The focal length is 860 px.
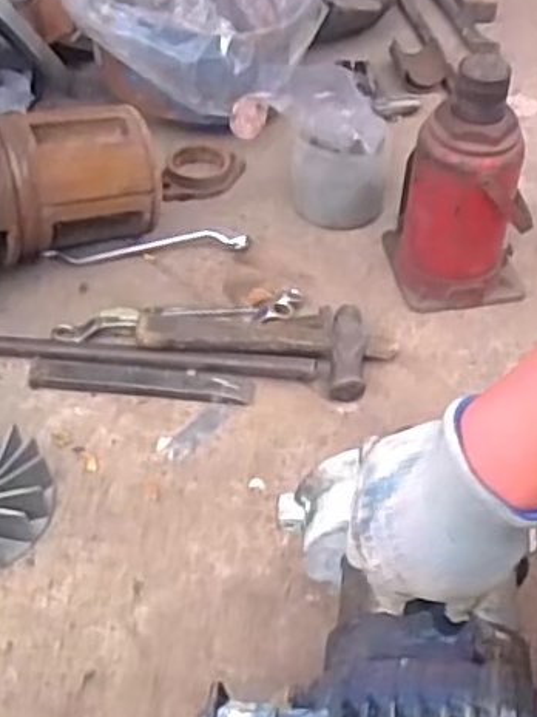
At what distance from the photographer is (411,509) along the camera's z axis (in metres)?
0.46

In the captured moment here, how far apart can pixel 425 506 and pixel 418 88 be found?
1.04m

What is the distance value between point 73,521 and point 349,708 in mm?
380

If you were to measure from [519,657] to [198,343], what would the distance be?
489 millimetres

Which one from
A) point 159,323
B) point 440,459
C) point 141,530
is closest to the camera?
point 440,459

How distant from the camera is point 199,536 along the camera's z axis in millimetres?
823

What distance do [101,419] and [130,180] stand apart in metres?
0.28

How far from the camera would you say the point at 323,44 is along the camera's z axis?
136.2cm

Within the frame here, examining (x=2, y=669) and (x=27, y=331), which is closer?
(x=2, y=669)

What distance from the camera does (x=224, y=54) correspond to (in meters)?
1.11

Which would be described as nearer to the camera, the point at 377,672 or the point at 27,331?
the point at 377,672

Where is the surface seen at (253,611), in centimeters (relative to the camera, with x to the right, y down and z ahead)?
(-1.0, 21.9, 76.7)

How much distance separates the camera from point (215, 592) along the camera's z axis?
0.78 m

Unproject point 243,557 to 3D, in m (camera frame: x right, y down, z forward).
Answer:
(-0.021, 0.180, 0.804)

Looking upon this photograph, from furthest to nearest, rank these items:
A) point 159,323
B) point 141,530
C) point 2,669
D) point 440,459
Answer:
point 159,323 → point 141,530 → point 2,669 → point 440,459

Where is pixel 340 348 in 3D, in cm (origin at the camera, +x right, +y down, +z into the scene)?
(7.9, -1.1, 92.2)

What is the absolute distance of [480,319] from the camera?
1.00 metres

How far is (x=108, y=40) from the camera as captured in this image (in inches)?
45.74

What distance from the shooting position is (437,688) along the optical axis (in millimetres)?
534

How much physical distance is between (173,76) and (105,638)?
2.362 feet

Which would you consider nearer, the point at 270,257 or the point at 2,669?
the point at 2,669

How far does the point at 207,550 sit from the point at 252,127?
617mm

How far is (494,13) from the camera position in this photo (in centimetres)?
148.7
